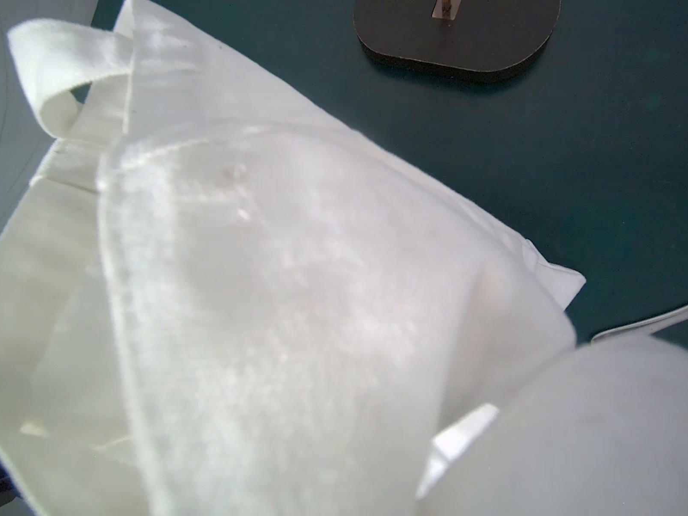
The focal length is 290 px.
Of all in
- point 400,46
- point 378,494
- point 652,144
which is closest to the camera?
point 378,494

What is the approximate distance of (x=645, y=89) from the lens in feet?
0.872

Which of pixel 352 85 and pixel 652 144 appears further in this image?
pixel 352 85

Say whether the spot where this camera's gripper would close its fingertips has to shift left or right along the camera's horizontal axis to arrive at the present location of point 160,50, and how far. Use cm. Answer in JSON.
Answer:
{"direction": "left", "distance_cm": 7.1}

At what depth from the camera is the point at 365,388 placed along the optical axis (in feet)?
0.242

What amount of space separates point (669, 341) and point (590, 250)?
91mm

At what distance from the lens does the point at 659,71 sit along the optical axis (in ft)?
0.866

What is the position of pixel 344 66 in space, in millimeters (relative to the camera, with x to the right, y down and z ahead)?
(1, -228, 368)

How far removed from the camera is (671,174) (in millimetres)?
254

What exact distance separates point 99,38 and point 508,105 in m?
0.336

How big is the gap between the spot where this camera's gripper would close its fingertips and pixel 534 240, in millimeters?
269

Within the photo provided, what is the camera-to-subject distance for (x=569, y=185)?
27.7cm

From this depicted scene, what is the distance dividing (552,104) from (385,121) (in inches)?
6.72

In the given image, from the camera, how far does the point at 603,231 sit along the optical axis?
266mm

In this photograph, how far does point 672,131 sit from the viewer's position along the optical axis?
257 mm

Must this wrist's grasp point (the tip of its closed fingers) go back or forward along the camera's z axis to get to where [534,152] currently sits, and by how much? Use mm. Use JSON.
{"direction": "forward", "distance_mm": 195}

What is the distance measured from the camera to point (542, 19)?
0.929ft

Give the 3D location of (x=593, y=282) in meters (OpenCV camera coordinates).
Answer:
(0.232, 0.022, 0.264)

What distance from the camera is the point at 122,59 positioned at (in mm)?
105

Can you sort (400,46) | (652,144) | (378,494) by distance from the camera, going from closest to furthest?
(378,494) → (652,144) → (400,46)

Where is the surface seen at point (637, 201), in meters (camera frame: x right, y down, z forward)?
(0.271, -0.048, 0.260)

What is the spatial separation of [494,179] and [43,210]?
340 millimetres

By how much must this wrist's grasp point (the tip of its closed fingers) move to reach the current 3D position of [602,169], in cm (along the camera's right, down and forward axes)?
(24.0, -12.9, 17.6)

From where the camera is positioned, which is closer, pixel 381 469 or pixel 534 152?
pixel 381 469

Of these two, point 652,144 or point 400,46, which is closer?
point 652,144

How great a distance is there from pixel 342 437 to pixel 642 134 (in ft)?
1.211

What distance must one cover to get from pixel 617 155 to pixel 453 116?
6.17 inches
